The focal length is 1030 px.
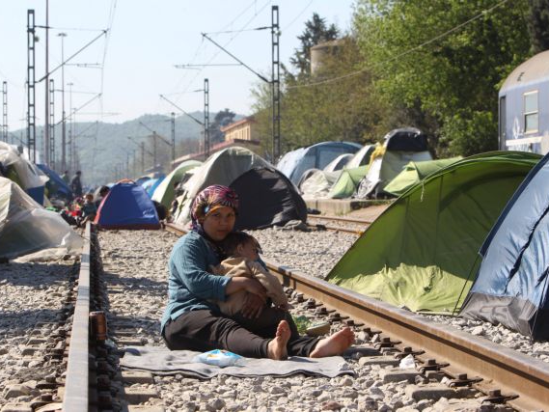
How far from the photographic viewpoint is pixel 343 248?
53.9 ft

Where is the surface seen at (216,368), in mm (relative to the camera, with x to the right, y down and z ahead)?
(-323, 905, 5755)

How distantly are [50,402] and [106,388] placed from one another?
17.9 inches

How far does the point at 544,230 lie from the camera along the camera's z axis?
712 cm

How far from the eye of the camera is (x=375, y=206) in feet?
99.3

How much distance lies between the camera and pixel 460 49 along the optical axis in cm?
4356

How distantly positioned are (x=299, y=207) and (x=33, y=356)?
52.6 feet

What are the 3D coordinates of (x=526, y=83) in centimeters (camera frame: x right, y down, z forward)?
(555, -270, 2278)

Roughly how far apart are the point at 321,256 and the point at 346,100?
5797 centimetres

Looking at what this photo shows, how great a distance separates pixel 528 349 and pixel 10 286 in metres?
6.63

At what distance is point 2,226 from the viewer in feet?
45.7

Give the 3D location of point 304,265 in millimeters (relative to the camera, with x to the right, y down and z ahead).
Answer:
(389, 777, 13402)

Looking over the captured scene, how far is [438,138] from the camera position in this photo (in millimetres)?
52568

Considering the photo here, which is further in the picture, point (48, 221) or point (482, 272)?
point (48, 221)

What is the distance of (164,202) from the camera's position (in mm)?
36158

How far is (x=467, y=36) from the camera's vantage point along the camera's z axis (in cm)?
4282

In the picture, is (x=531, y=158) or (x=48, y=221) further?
(x=48, y=221)

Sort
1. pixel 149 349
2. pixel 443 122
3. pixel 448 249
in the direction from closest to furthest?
pixel 149 349
pixel 448 249
pixel 443 122

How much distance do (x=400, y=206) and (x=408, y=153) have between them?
24.0 meters

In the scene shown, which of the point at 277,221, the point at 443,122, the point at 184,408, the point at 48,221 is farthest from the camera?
the point at 443,122

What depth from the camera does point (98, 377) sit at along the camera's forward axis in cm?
534

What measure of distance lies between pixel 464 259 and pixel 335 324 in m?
2.06

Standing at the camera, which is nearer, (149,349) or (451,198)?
(149,349)
